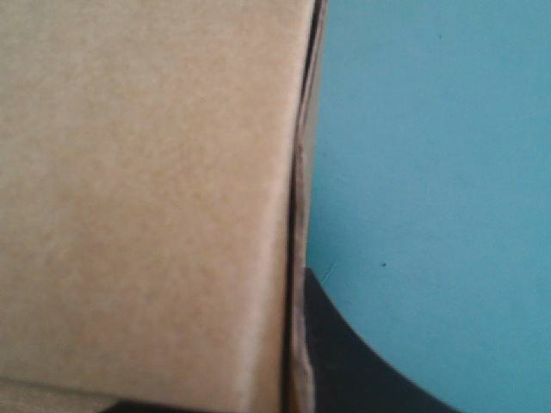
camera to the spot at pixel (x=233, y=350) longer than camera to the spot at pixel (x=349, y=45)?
No.
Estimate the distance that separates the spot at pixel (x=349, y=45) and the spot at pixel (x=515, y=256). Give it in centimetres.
19.2
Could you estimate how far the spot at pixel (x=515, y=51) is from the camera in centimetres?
31.4
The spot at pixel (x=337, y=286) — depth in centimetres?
30.3
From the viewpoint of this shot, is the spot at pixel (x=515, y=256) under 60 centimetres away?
Yes.
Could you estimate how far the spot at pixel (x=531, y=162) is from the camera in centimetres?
30.4
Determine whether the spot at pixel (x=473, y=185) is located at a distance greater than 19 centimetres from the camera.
Yes.
